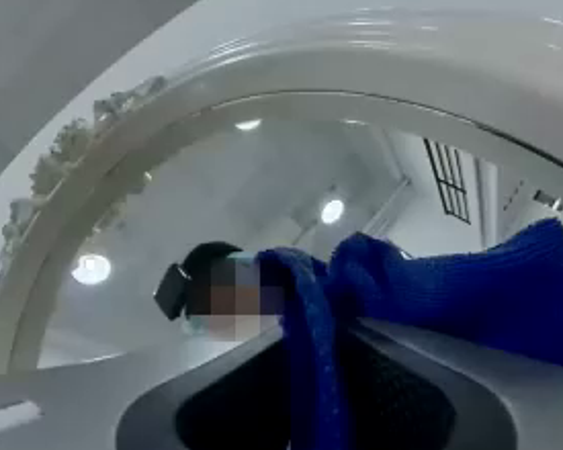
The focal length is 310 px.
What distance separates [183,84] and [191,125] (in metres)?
0.04

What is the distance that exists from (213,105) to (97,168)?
16.2 cm

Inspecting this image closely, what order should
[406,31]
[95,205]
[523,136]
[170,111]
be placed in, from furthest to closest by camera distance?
[95,205] > [170,111] > [406,31] > [523,136]

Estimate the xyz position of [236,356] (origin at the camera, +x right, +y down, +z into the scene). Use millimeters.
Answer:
(-12, 36, 84)

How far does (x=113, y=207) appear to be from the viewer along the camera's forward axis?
0.36m

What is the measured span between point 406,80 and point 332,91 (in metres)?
0.06

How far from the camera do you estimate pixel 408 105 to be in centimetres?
14.9

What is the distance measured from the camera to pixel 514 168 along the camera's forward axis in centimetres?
12.0

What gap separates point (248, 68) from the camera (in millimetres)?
212

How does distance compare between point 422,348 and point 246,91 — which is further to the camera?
point 246,91

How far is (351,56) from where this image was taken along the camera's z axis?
150mm

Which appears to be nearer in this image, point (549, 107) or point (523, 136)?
point (549, 107)

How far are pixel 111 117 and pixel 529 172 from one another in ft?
1.18

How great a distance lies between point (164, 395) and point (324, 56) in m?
0.18

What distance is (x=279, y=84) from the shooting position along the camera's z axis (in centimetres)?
20.9

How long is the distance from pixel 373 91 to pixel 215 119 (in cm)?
16.5

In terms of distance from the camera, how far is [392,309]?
10.4cm

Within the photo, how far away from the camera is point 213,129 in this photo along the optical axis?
29.0 centimetres

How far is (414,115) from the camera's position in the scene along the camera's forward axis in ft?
0.50

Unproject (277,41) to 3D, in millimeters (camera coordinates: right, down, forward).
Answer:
(-5, -125, 189)

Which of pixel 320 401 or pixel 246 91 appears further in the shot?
pixel 246 91

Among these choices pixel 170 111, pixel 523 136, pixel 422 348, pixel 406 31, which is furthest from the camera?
pixel 170 111

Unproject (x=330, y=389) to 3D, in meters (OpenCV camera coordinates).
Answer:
(0.013, 0.049, 0.089)
